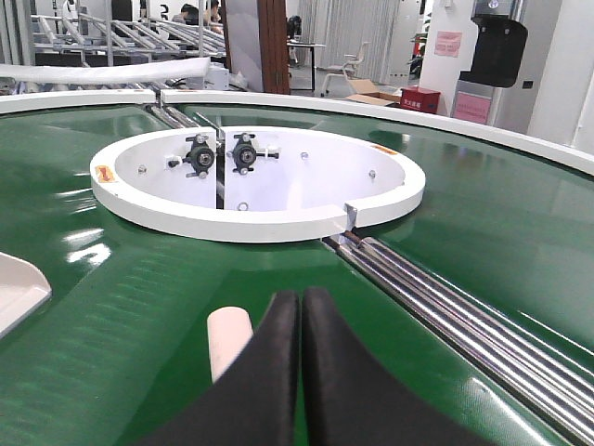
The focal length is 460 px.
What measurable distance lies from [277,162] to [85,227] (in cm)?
59.3

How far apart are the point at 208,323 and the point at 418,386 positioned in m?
0.202

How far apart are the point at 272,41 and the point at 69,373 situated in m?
1.850

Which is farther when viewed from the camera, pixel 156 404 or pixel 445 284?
pixel 445 284

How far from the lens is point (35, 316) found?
0.479 meters

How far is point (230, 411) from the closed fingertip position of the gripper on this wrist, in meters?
0.054

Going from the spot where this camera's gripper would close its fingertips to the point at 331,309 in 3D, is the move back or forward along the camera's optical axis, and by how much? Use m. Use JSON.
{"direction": "back", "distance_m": 0.018}

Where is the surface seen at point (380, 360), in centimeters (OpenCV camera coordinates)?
(8.2, 15.2, 45.6)

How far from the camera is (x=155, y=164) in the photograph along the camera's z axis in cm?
100.3

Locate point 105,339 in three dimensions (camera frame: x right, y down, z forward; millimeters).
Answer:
(-190, 130, 455)

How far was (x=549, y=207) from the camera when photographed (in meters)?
0.907

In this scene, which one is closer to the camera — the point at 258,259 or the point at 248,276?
the point at 248,276

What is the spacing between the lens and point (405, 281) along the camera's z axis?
1.981 feet

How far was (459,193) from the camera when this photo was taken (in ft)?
3.117

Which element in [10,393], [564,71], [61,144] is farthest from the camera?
[564,71]

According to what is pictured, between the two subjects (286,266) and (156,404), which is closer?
(156,404)

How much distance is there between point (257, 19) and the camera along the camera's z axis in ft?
6.579

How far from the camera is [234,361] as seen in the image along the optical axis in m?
0.082

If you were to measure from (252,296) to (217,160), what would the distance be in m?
0.649

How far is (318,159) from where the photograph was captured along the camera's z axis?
3.829 feet

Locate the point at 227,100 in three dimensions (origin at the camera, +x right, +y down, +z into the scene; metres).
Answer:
(-0.252, -0.382, 1.640)

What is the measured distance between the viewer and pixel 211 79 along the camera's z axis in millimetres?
2021

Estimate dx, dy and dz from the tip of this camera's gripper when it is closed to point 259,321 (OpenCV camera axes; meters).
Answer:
(-0.042, 0.094, 0.378)

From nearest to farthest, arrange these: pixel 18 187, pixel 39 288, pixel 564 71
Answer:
pixel 39 288, pixel 18 187, pixel 564 71

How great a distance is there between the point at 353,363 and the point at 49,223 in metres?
0.696

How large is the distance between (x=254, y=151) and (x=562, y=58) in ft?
10.034

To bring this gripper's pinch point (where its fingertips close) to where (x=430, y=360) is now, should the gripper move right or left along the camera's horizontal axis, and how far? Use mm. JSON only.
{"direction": "right", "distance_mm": 132}
